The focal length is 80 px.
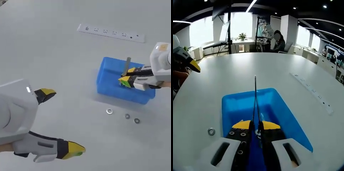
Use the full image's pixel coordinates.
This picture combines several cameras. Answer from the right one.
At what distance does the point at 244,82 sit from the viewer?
278 millimetres

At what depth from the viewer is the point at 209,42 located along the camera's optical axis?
305.0 centimetres

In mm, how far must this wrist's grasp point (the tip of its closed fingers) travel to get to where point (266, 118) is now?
47

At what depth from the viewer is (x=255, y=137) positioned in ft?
0.411

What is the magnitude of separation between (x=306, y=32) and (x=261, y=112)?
5.953m

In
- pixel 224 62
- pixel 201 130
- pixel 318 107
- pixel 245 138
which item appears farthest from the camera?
pixel 224 62

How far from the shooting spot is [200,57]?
9.283ft

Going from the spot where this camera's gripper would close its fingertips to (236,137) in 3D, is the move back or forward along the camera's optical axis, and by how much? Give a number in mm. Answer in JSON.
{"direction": "back", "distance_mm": 63}

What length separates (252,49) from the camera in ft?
8.362

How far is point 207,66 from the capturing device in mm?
393

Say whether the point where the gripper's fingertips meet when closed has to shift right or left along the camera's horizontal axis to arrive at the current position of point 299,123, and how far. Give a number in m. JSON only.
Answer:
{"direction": "right", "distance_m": 0.106}

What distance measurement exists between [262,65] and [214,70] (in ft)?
0.889

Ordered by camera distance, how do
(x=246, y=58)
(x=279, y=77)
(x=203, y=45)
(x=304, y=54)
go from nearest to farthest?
(x=279, y=77) → (x=246, y=58) → (x=304, y=54) → (x=203, y=45)

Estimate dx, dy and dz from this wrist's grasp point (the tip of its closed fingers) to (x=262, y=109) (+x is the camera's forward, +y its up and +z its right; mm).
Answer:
(62, 4, 10)

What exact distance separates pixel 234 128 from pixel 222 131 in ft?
0.281

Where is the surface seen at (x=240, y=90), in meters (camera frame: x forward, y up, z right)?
(0.241, -0.016, -0.059)

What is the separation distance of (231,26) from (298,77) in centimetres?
423.6

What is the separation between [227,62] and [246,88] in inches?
12.04

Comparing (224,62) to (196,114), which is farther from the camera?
(224,62)

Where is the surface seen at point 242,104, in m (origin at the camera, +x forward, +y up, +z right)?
(0.167, -0.043, -0.036)

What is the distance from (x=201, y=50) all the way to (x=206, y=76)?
4267 millimetres

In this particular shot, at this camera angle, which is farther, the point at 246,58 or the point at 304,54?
the point at 304,54

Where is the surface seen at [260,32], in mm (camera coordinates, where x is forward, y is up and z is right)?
(1489, 1262, 45)

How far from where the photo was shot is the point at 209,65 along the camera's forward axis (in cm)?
40.2

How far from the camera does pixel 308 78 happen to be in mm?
348

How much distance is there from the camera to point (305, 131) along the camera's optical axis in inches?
5.26

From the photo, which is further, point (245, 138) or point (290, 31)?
point (290, 31)
